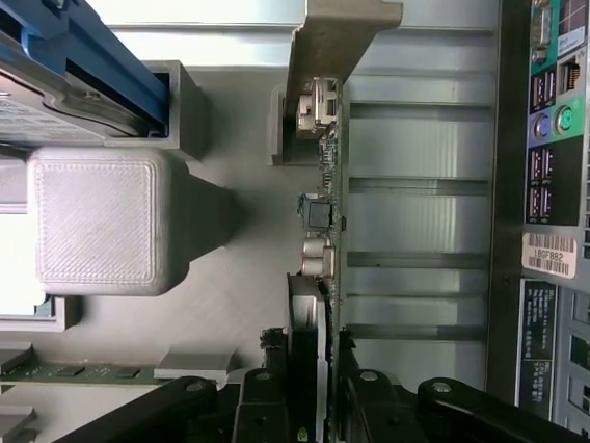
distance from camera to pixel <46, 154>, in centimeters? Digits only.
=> 7.4
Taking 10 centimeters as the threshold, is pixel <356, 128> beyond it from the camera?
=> yes
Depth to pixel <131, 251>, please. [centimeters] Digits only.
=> 7.4
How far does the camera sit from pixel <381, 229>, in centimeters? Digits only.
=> 22.0
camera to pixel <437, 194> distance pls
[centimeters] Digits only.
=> 21.9
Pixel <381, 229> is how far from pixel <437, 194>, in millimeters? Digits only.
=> 35
